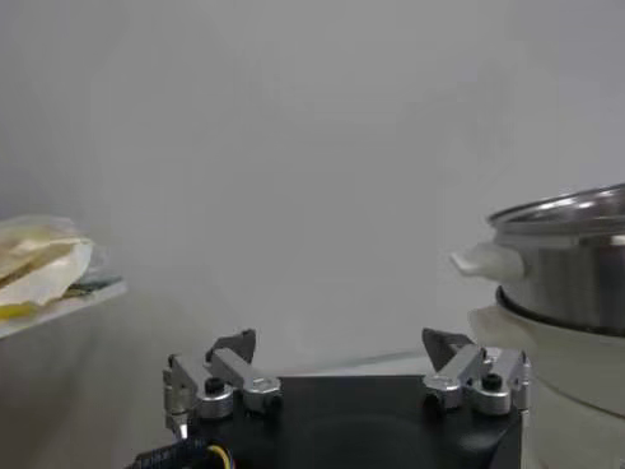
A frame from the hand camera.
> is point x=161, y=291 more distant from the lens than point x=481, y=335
yes
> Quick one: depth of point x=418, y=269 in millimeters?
about 655mm
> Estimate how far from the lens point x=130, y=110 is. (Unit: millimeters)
about 697mm
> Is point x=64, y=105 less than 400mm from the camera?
no
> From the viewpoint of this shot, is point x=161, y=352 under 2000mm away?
yes
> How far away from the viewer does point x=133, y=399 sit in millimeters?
about 740mm
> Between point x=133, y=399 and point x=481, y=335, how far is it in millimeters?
about 637mm
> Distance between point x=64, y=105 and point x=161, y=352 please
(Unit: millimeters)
about 453mm
